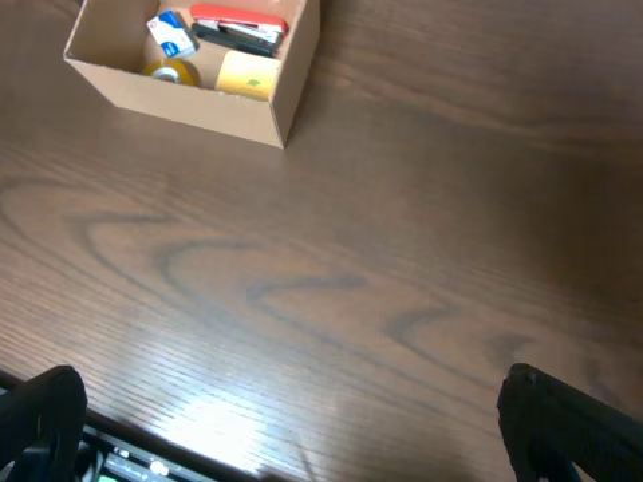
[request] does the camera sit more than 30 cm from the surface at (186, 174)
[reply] Yes.
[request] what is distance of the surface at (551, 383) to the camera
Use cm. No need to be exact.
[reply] About 8 cm.
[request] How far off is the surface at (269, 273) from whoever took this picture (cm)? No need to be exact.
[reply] About 42 cm.
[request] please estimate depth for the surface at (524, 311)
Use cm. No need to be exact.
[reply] About 41 cm.
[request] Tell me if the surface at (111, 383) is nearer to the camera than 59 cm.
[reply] Yes.
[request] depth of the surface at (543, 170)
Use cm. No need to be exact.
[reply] About 43 cm.
